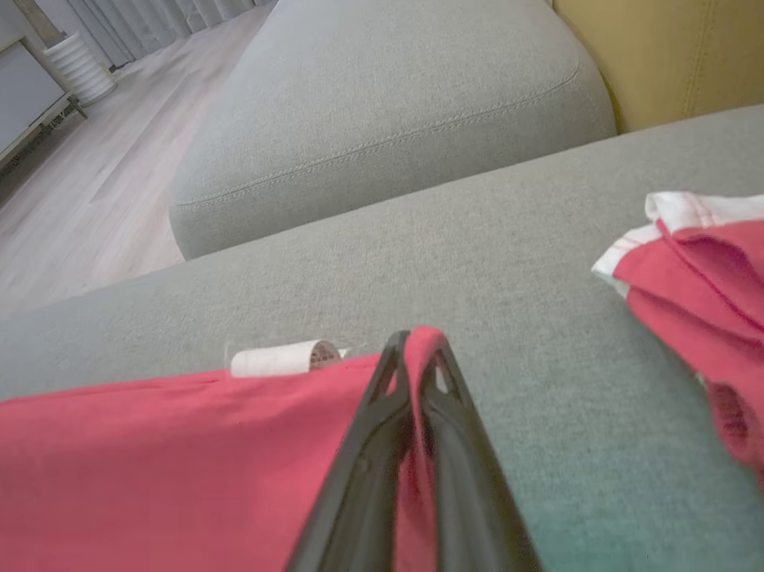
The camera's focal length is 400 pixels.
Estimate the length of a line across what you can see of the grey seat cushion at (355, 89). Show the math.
True span: about 48.2 cm
Opposite edges: (199, 135), (566, 28)
Span in the image = sqrt((566 - 199)^2 + (135 - 28)^2) = 382 px
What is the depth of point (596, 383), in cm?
15.8
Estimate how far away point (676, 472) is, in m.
0.133
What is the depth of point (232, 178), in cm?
46.8
